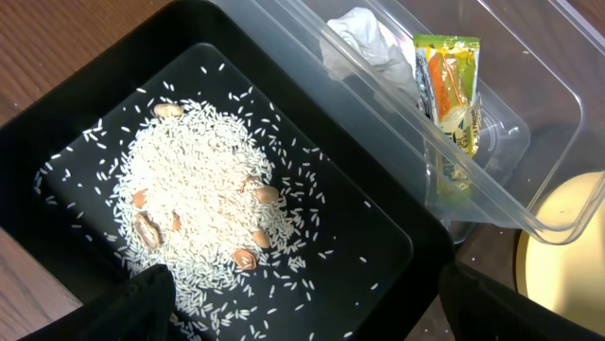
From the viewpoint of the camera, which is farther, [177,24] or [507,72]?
[507,72]

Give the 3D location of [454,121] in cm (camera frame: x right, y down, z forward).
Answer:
(12.5, -4.2, 25.5)

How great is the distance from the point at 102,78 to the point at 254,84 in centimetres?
10.6

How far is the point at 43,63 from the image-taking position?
227 mm

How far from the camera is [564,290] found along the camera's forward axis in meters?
0.264

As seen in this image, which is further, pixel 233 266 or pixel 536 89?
pixel 536 89

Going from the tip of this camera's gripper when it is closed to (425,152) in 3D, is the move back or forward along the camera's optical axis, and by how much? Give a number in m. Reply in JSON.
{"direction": "forward", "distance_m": 0.080}

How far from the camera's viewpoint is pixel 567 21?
1.067 feet

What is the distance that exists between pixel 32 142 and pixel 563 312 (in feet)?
1.405

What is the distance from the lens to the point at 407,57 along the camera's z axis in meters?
0.244

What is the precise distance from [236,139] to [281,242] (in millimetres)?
85

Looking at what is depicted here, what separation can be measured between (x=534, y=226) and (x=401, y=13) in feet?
0.731

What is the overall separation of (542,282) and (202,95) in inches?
12.73

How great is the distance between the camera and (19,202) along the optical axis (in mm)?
194

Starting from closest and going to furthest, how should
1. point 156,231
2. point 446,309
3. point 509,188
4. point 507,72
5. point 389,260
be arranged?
1. point 446,309
2. point 156,231
3. point 389,260
4. point 509,188
5. point 507,72

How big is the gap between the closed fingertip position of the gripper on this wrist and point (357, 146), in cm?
13.8

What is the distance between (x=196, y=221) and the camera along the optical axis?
0.222 metres

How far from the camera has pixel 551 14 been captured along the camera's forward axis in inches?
12.70

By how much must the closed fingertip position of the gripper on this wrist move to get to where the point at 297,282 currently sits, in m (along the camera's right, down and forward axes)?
(-0.005, 0.049, 0.134)

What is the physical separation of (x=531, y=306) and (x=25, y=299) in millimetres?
278

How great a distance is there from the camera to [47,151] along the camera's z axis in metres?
0.210

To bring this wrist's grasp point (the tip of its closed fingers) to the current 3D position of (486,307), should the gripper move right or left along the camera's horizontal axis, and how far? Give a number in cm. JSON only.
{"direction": "right", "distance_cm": 4.4}

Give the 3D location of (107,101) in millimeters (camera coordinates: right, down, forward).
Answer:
(-143, -50, 220)

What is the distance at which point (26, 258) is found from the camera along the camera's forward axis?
206 millimetres

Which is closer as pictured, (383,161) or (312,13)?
(312,13)

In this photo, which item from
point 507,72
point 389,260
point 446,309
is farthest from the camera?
point 507,72

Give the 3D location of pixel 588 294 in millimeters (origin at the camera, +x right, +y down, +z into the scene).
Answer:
(248, 107, 267)
